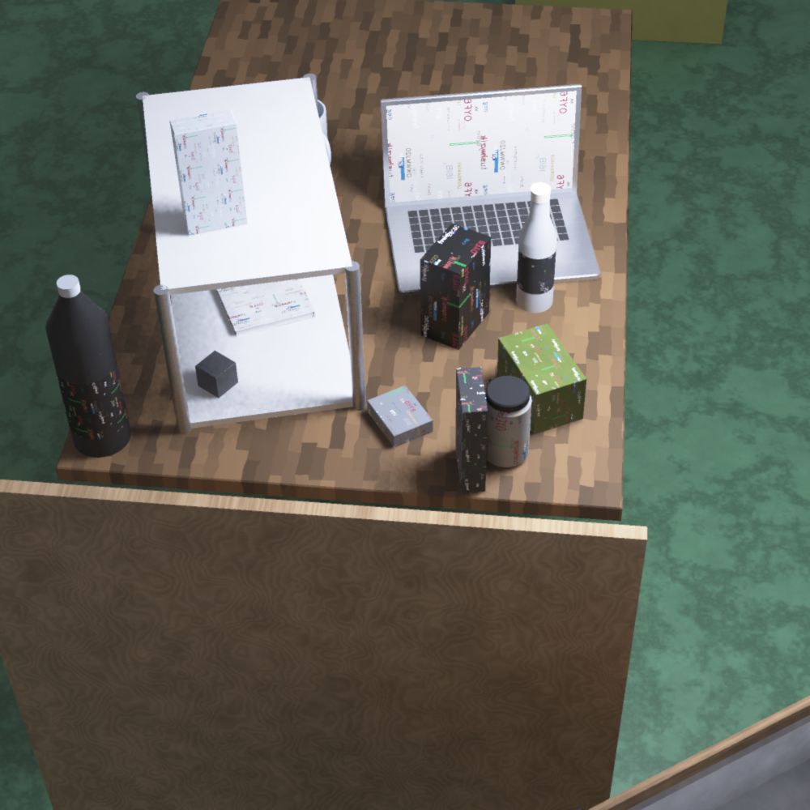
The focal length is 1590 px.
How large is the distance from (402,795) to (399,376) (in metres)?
0.639

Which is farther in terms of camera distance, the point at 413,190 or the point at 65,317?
the point at 413,190

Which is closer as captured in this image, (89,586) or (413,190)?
(89,586)

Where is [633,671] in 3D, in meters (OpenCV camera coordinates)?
(0.410, 0.480, 2.871)

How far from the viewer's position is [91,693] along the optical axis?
2.264 meters

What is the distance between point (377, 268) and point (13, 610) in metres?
0.880

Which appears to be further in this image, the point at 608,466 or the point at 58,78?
the point at 58,78

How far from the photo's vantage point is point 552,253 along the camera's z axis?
2519 mm

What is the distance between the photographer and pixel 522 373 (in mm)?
2375

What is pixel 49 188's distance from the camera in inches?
152.68

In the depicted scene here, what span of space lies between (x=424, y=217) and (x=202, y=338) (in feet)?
1.523

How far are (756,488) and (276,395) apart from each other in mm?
1159

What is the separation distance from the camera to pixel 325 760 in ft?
7.621

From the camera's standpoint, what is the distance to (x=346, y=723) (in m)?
2.247

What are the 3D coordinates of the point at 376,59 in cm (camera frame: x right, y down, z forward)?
(-5.6, -67.4, 311.0)

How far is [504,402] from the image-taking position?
227.0 centimetres

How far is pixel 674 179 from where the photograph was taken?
386.2cm
